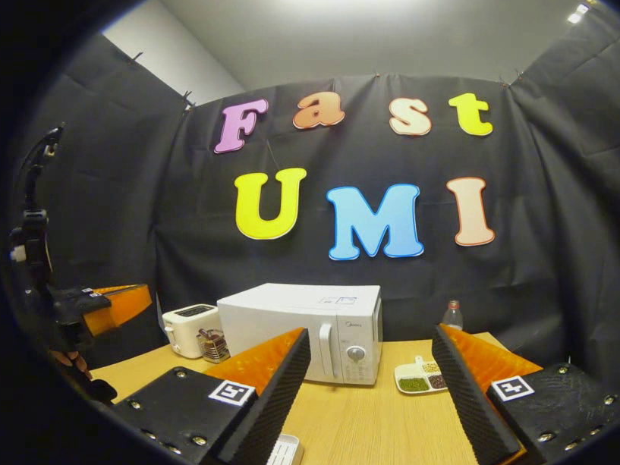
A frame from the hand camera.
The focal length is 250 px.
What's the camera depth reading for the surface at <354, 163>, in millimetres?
Looks like 894 mm.
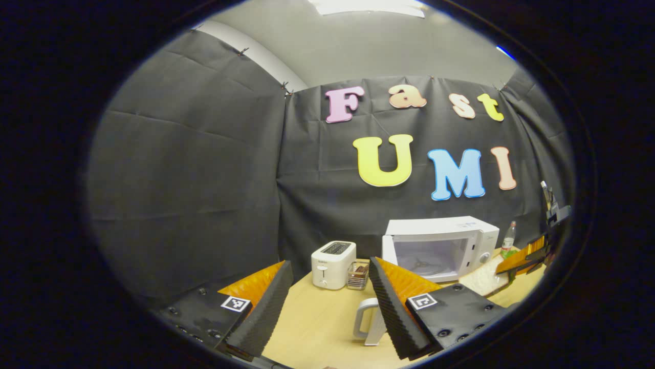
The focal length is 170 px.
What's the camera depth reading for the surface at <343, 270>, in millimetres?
Looks like 536 mm.
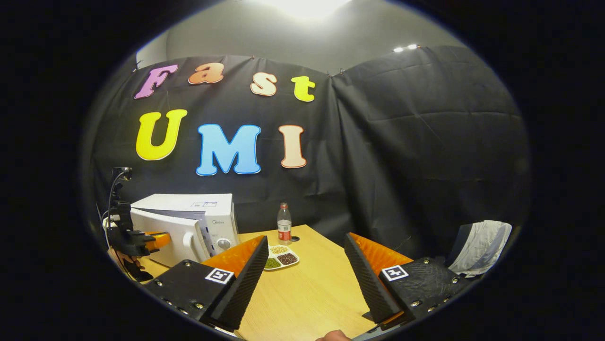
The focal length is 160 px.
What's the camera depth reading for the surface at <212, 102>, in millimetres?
Looks like 646 mm.
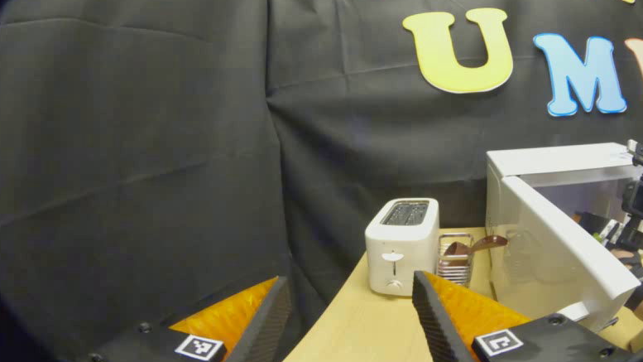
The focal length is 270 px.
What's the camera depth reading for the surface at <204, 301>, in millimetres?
Looks like 586 mm.
